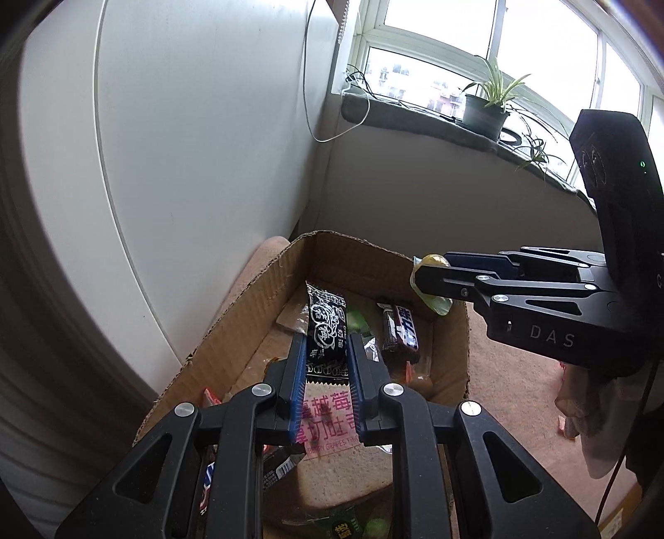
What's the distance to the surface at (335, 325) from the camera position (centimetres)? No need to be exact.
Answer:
about 12 centimetres
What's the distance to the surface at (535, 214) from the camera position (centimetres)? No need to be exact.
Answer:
about 60 centimetres
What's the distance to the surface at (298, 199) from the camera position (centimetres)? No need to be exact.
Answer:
about 56 centimetres
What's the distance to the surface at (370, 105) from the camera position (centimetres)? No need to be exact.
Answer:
about 53 centimetres
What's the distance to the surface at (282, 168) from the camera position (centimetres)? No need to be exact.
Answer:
about 37 centimetres
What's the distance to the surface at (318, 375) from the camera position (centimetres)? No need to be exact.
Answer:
about 11 centimetres
